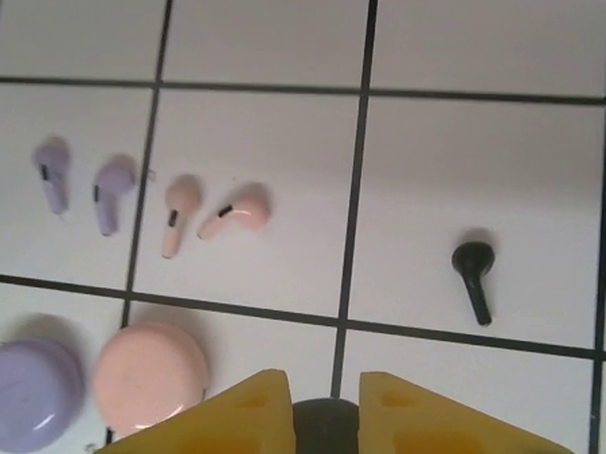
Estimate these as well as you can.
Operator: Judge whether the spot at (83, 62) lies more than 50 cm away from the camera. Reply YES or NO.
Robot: NO
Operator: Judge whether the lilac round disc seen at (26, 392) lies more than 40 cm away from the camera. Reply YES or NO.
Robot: NO
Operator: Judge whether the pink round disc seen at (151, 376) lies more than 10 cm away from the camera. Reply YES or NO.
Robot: YES
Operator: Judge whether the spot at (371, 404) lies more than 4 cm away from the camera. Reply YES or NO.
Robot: YES
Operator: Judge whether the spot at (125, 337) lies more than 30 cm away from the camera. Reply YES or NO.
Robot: NO
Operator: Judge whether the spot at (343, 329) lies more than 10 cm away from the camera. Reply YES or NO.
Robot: YES
